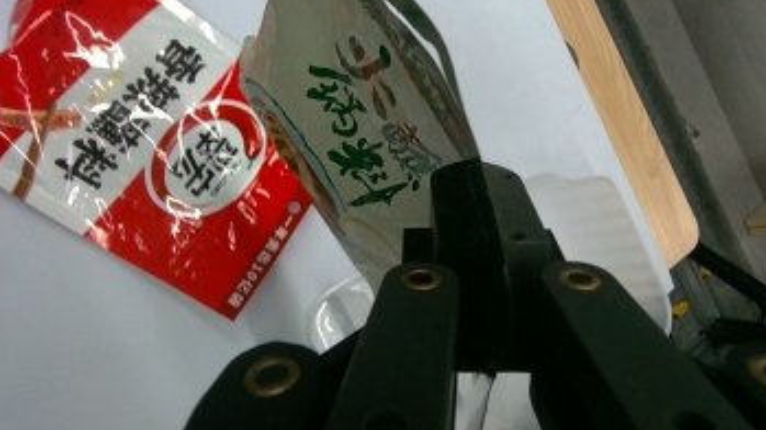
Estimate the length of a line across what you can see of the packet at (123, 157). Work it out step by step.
True size ≈ 15.5 cm
Endpoints: (75, 231), (211, 26)
Apparent size = √((211 - 75)² + (231 - 26)²) = 246 px
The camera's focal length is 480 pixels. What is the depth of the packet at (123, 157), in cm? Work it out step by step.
Distance = focal length · true size / apparent size = 480 · 15.5 / 246 = 30.2 cm
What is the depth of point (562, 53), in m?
0.465
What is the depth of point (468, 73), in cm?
41.5
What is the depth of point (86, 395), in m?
0.268
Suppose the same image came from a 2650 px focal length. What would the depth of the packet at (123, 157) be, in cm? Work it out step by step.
Distance = focal length · true size / apparent size = 2650 · 15.5 / 246 = 167.0 cm
